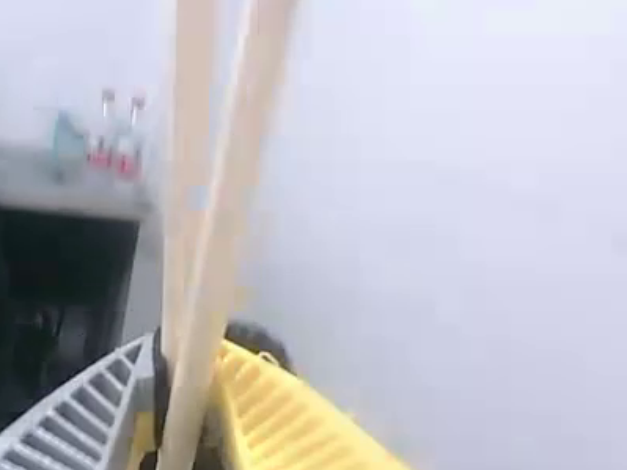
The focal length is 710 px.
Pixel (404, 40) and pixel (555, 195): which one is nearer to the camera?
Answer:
Pixel (555, 195)
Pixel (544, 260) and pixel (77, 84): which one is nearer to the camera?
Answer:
Pixel (544, 260)
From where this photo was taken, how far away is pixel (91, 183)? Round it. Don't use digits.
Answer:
One hundred seventy-five centimetres
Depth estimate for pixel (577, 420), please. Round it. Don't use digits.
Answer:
Eighty-seven centimetres
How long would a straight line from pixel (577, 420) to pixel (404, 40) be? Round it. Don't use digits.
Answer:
Sixty-six centimetres
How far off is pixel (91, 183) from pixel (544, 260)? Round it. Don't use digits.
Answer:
One hundred nineteen centimetres
